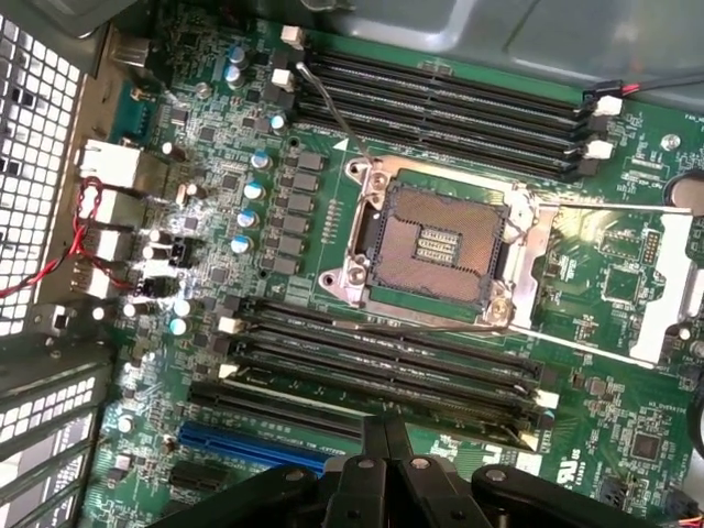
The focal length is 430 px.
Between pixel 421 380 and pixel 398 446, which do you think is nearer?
pixel 398 446

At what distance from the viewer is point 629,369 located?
20.8 centimetres

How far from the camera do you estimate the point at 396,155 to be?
21.2cm

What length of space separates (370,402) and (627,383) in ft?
0.414

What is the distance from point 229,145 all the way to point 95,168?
0.061 metres

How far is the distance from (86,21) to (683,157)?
0.880 feet

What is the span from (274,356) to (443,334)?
0.083m

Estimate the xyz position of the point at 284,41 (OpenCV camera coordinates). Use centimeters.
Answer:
(-3.1, -10.4, 19.7)

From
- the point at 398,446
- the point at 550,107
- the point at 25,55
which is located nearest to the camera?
the point at 398,446

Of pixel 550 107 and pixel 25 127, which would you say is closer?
pixel 25 127

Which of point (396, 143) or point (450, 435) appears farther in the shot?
point (396, 143)

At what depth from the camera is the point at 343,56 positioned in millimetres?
209

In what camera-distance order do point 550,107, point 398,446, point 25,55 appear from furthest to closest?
point 550,107 → point 25,55 → point 398,446

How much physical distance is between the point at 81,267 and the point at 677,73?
0.911 feet

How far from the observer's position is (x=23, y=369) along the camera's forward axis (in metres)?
0.169

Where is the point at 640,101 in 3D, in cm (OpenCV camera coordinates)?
(14.1, -8.1, 20.8)

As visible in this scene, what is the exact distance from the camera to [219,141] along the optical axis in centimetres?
21.4

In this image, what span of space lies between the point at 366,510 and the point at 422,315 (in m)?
0.135

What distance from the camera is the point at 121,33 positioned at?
19.2 cm

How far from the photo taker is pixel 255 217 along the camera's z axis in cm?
20.9

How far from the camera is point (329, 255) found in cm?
21.2

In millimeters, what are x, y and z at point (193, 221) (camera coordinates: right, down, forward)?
(-78, -23, 213)

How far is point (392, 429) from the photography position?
133mm
